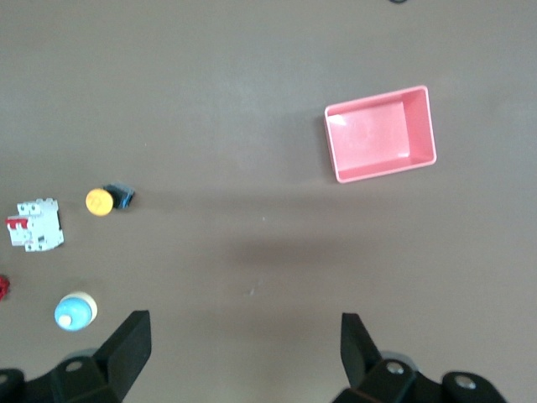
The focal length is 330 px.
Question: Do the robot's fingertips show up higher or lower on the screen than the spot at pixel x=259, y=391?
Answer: higher

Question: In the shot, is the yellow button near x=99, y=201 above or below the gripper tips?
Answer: above

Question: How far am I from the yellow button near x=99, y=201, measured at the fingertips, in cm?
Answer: 39.3 cm

